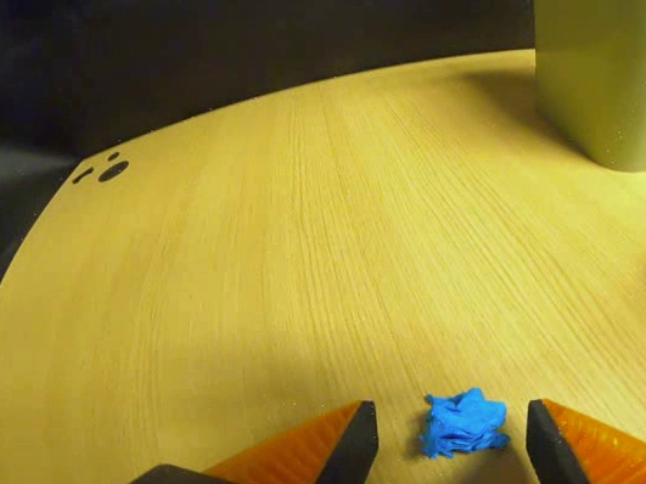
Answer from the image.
Query: Locate a crumpled paper with one point.
Result: (464, 423)
Query: In this picture, how far from the camera is the tabletop at (297, 248)?
Result: 27.3 centimetres
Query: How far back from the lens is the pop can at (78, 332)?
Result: no pop can in view
